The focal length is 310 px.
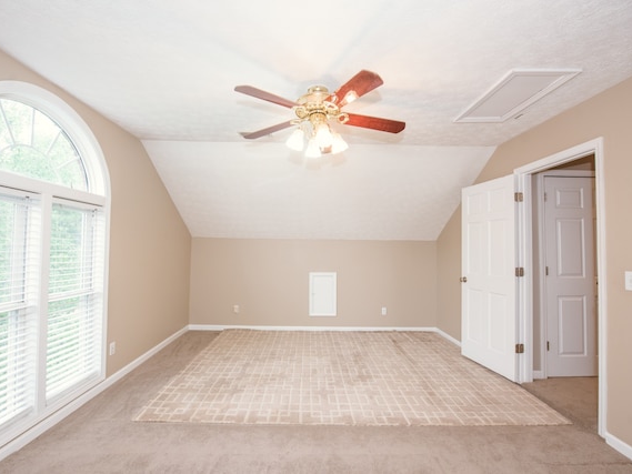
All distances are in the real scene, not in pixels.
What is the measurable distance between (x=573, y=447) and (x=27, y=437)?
3.64 m

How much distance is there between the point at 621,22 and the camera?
161cm

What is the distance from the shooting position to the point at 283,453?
1992 millimetres

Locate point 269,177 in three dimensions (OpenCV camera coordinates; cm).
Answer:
(-60, -76, 393)

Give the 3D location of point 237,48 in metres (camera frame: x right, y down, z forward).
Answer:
(-0.46, -1.08, 1.77)

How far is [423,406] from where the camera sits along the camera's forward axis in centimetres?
259

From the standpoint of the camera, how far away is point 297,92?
7.45ft

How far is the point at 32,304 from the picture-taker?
2095 millimetres

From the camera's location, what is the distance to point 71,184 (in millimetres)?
2491

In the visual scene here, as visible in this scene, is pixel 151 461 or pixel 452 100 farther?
pixel 452 100

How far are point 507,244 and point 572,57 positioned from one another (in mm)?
1778

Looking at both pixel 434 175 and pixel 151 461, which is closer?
pixel 151 461

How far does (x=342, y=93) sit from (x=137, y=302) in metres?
3.01

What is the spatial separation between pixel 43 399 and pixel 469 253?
13.7 ft

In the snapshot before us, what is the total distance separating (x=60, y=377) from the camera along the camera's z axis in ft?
7.69

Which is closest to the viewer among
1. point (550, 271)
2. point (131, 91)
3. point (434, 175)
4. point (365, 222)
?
point (131, 91)

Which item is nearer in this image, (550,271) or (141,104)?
(141,104)

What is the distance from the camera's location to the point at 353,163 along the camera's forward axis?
12.3 feet

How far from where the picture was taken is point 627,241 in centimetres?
212

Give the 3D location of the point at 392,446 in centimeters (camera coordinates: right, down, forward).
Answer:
(51, 140, 209)

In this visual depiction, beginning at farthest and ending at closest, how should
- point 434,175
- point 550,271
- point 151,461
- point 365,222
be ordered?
1. point 365,222
2. point 434,175
3. point 550,271
4. point 151,461

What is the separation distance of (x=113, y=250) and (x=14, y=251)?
87 cm

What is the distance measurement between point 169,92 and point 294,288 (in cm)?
327
